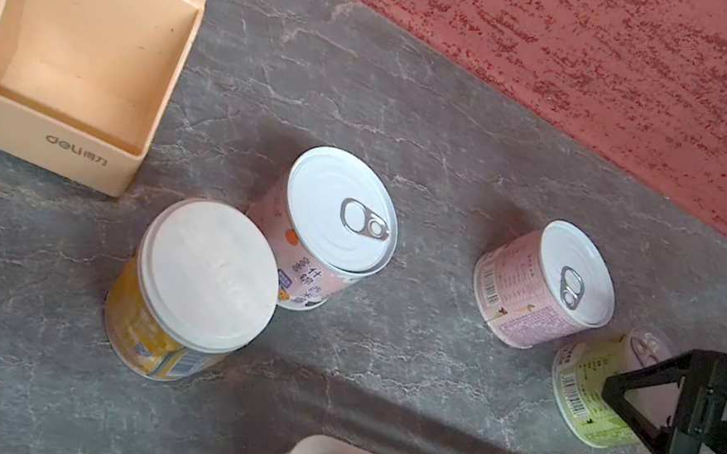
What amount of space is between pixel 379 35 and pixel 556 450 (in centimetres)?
35.0

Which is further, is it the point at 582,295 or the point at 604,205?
the point at 604,205

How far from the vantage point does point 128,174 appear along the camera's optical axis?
0.901 feet

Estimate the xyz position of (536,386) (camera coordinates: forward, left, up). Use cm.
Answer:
(45.7, -12.6, -11.4)

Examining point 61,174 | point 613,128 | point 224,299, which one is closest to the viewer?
point 224,299

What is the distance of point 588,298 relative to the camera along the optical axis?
1.422ft

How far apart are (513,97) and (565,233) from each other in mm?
254

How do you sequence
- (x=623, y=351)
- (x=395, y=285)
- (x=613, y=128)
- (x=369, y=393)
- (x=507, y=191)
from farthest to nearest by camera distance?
(x=613, y=128), (x=507, y=191), (x=623, y=351), (x=395, y=285), (x=369, y=393)

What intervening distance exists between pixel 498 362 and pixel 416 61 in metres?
0.262

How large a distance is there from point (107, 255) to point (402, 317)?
0.206 metres

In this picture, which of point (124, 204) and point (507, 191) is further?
point (507, 191)

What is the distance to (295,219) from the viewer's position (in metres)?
0.297

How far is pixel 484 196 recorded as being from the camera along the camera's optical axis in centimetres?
51.4

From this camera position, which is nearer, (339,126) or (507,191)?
(339,126)

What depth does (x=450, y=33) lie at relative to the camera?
23.25 inches

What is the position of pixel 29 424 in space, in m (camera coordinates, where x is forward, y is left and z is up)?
(0.233, 0.153, -0.086)

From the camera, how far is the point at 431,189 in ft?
1.560

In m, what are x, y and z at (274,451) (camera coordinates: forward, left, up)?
(0.303, 0.051, -0.116)

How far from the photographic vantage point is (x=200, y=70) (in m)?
0.374

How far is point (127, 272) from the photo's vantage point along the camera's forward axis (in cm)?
24.2

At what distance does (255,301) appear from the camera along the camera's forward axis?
0.808ft

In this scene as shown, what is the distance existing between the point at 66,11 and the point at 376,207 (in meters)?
0.199

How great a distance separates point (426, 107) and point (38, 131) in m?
0.344
